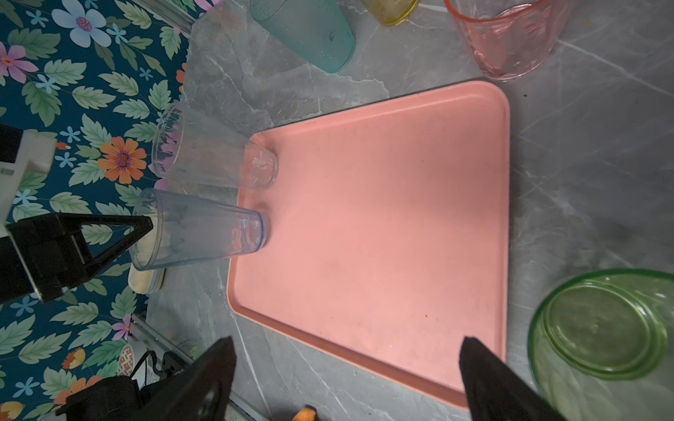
(1) Estimate the distance from the camera to the spot at 180,383. Give it in inches. No need to be exact.
Solution: around 3 inches
(2) What's the distance to the spot at 515,70 from the camera position? Give it in inches. No need to be exact.
Solution: around 8 inches
(3) For this image, is the camera closer to the spot at 243,244 or not, when compared with the spot at 531,147?
Solution: no
(4) please estimate depth for the spot at 534,183
Give it in inches. No need to be exact.
Solution: around 8 inches
(5) depth from camera for the spot at 332,17
Give it in inches. No need to be exact.
Solution: around 11 inches
(6) Say the depth of the spot at 573,190. Give it in inches. No need to be exact.
Solution: around 8 inches
